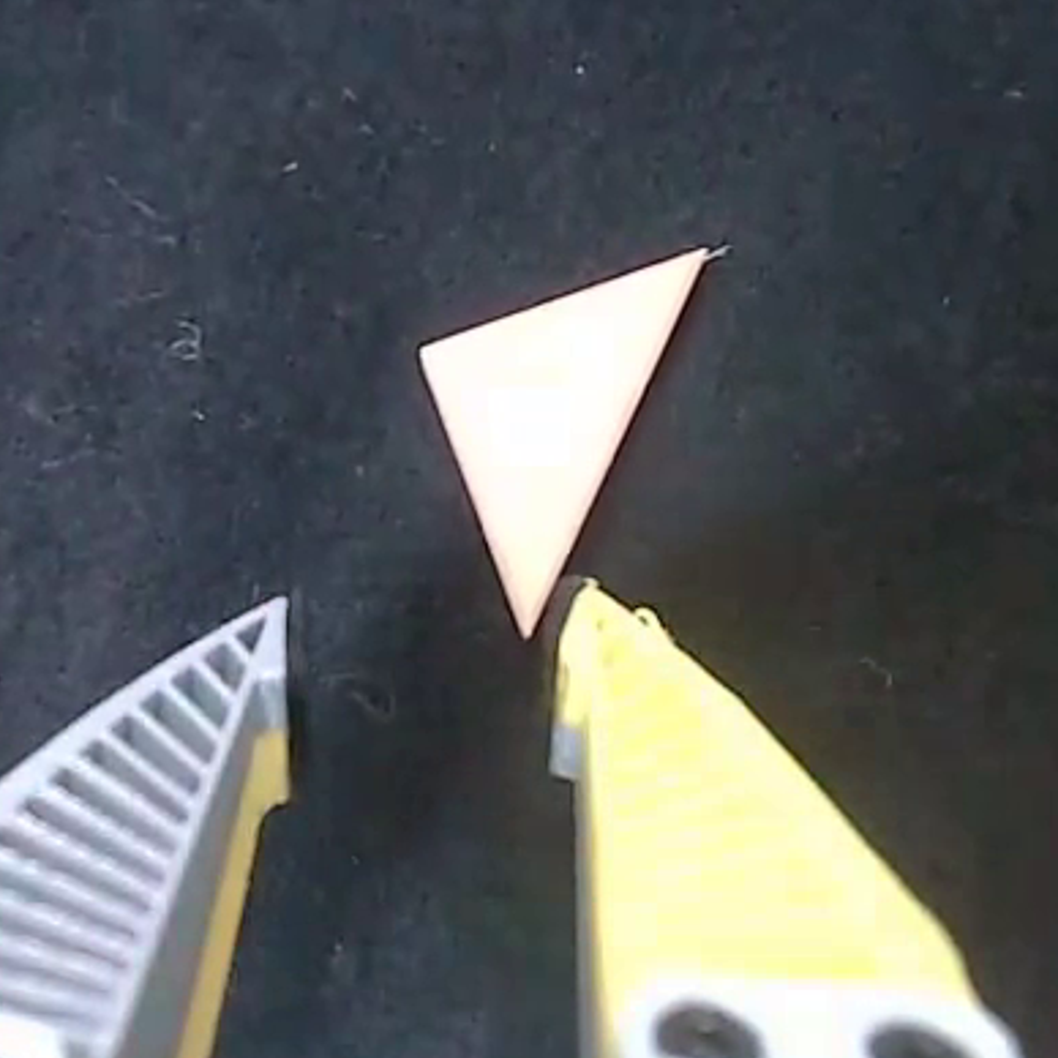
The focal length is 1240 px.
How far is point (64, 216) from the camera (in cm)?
15.2
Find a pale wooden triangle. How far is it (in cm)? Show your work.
Pixel: (538, 391)
Edge pixels: (420, 352), (617, 445)
Apparent size = sqrt((617 - 420)^2 + (445 - 352)^2) = 218 px
Actual size: about 2.6 cm
Distance from the camera = focal length * actual size / apparent size = 1240 * 2.6 / 218 = 14.8 cm
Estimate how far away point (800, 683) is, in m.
0.15
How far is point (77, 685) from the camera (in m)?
0.15
